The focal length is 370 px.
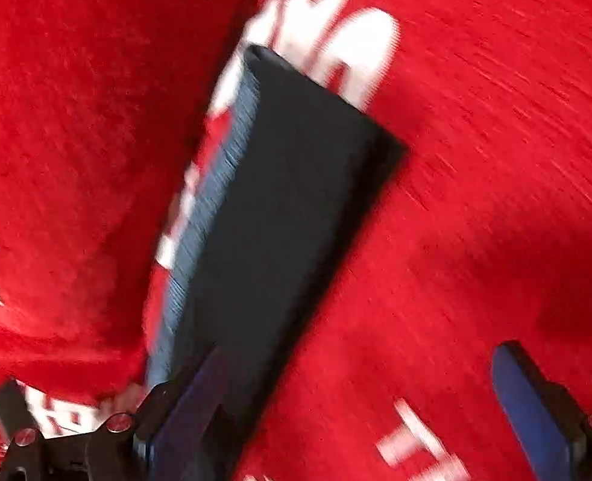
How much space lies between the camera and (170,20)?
246mm

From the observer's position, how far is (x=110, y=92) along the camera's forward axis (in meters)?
0.26

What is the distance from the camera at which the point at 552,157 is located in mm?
102

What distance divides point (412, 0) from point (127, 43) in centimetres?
21.5

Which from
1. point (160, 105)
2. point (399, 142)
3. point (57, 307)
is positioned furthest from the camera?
point (57, 307)

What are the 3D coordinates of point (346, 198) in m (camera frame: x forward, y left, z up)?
(0.180, -0.024, 0.021)

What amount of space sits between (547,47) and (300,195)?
14.8 centimetres

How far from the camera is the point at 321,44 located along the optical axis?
0.20 meters

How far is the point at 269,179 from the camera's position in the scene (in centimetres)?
23.3

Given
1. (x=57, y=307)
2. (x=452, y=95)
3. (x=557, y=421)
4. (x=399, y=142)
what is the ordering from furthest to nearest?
(x=57, y=307) > (x=399, y=142) > (x=452, y=95) > (x=557, y=421)

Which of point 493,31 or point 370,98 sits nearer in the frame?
point 493,31

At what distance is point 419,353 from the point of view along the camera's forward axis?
148 mm

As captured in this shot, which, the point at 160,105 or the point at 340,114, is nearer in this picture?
the point at 340,114

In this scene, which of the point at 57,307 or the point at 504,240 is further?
the point at 57,307

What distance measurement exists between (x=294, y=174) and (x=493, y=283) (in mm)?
129

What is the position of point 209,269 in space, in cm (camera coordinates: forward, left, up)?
(30.3, 7.2, -2.3)

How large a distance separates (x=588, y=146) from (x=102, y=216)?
38.3cm

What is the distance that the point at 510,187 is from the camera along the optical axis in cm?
11.6

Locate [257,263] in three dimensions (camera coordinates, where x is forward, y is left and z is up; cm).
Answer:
(24.8, 2.6, -1.5)

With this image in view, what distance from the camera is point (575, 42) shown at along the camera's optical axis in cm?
8.9

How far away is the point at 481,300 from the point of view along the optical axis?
0.412 ft

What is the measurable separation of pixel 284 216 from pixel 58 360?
491 mm

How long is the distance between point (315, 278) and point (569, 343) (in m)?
0.13
